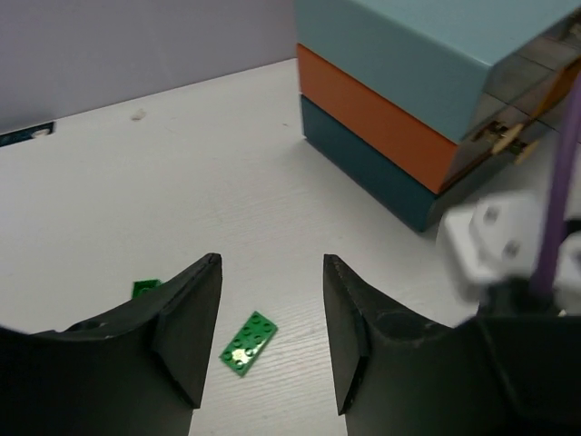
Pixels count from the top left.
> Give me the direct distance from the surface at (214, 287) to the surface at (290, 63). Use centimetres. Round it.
62 centimetres
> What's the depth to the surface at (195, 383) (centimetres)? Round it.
11 centimetres
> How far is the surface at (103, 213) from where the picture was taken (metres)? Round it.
0.52 metres
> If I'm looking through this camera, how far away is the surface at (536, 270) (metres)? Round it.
0.14 metres
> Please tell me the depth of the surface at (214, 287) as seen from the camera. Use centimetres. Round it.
13 centimetres
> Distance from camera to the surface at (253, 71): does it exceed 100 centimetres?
No
